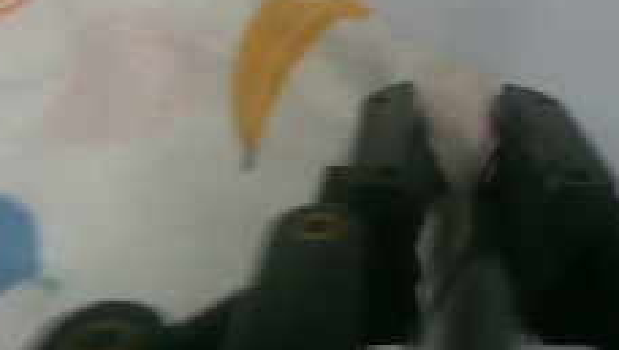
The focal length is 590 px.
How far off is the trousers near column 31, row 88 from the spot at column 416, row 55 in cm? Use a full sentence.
distance from the spot at column 416, row 55 to the trousers near column 31, row 88 is roughly 6.8 cm
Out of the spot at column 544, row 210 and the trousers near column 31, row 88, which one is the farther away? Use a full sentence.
Given the spot at column 544, row 210 and the trousers near column 31, row 88, the farther one from the lens is the trousers near column 31, row 88.
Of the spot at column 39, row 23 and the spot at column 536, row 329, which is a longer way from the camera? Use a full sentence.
Given the spot at column 39, row 23 and the spot at column 536, row 329, the farther one from the lens is the spot at column 39, row 23.
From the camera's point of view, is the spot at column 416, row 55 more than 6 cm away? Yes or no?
Yes.
